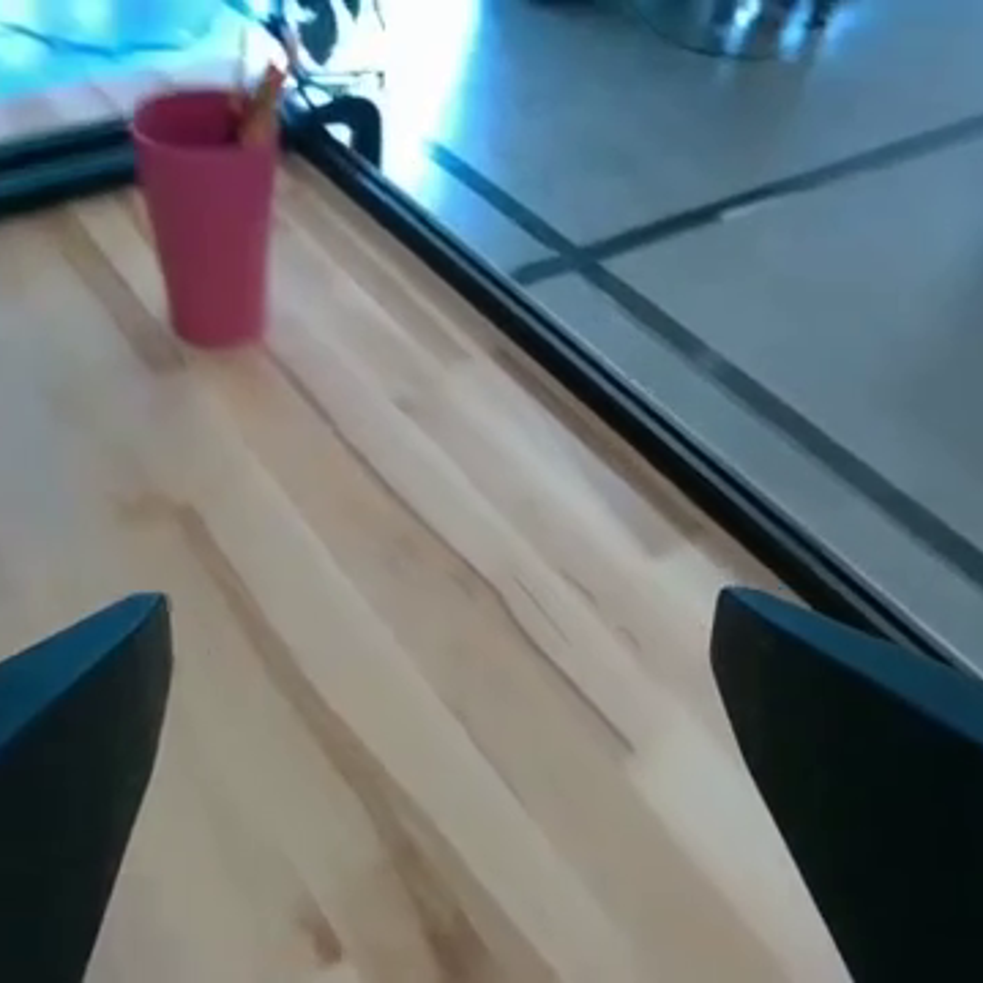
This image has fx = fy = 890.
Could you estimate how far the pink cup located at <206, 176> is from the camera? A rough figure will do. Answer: 45 centimeters
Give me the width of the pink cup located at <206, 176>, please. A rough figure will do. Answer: 6 centimeters
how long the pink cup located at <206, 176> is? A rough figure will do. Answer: 14 centimeters
